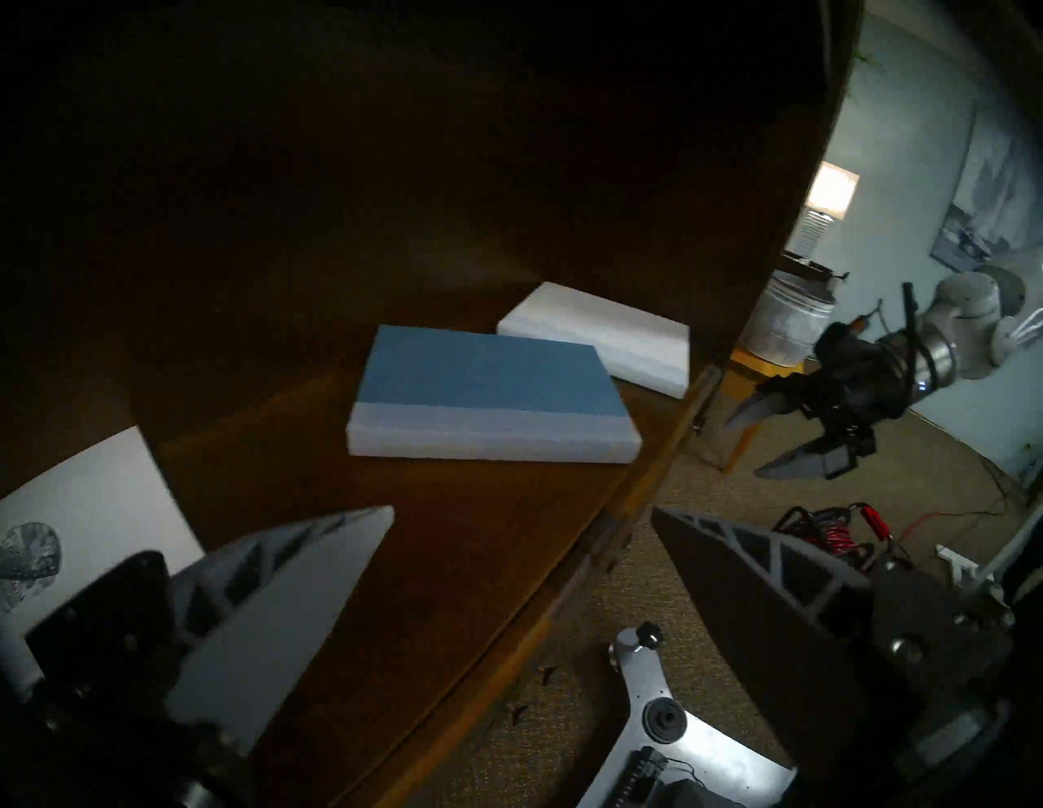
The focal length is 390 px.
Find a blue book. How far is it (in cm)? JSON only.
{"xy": [486, 389], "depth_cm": 35.7}
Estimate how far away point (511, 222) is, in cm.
50.4
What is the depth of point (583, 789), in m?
0.69
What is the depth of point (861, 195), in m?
2.22
